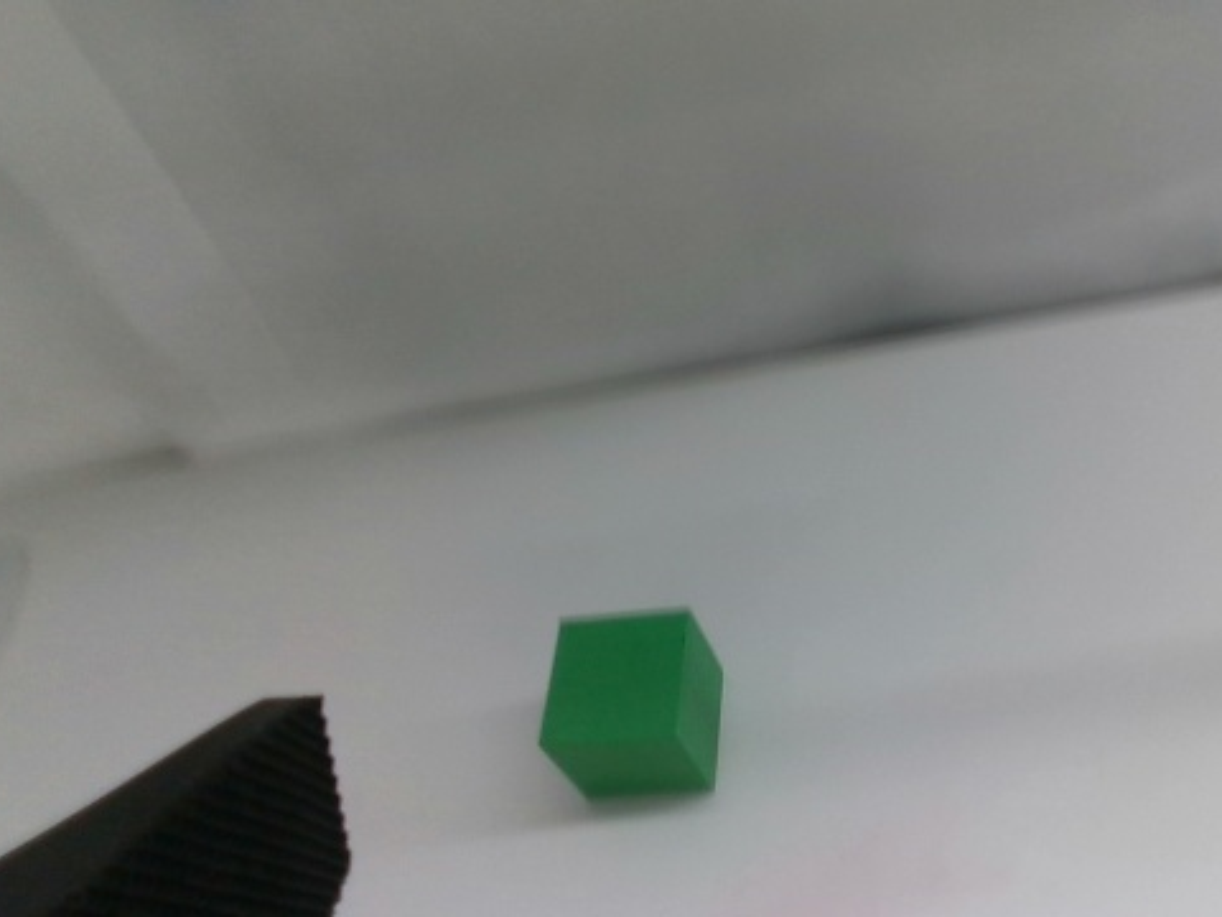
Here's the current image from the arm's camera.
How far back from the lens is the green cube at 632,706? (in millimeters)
397 millimeters
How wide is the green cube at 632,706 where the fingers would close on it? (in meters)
0.068 meters
